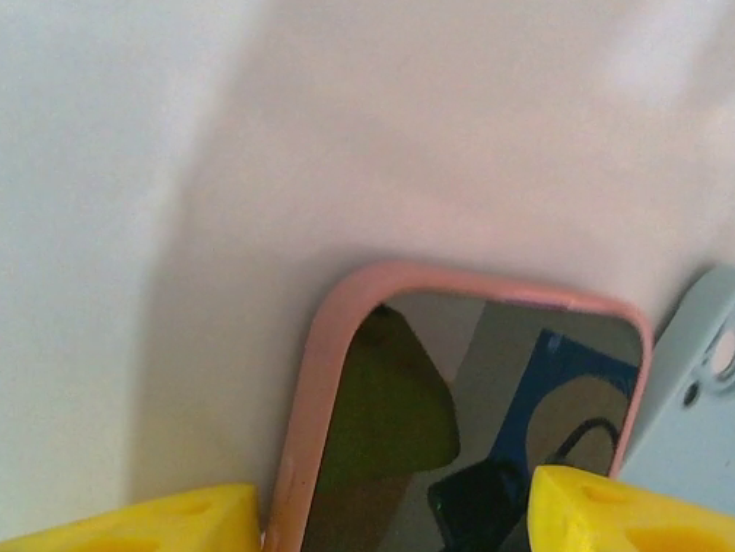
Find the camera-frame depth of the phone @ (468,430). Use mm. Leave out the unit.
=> 101
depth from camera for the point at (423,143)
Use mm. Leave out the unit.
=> 93
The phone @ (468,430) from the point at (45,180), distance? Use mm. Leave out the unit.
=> 76
